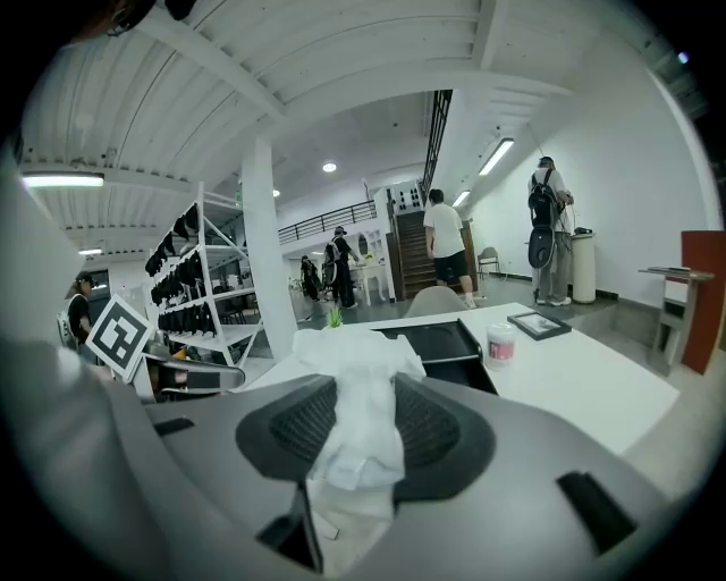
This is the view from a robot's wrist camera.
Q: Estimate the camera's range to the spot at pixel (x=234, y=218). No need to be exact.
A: ~5 ft.
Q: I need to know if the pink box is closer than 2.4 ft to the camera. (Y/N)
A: I'd need a view that shows the pink box, and this one doesn't.
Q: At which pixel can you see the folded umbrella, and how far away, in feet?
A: I don't see the folded umbrella anywhere in the frame.
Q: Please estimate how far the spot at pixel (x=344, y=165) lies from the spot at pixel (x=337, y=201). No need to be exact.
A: ~5 ft.
